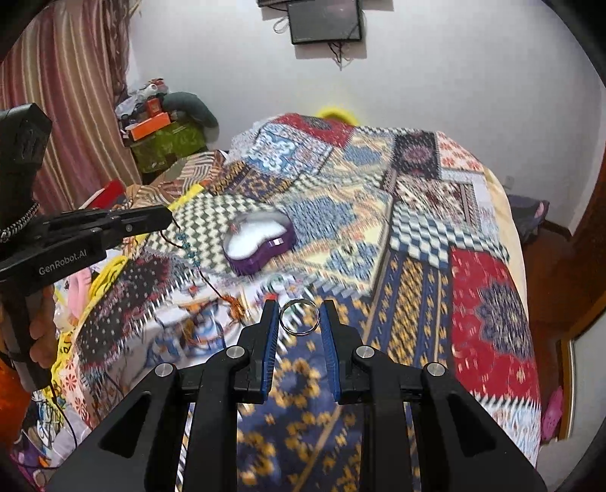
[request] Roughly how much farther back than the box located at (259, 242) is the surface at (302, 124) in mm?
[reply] 360 millimetres
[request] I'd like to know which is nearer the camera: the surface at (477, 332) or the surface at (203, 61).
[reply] The surface at (477, 332)
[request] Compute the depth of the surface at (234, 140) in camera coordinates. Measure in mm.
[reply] 659 millimetres
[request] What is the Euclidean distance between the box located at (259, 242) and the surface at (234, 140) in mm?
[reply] 498 millimetres
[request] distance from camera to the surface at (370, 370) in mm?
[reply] 69 millimetres
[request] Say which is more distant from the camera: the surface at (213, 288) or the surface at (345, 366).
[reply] The surface at (213, 288)
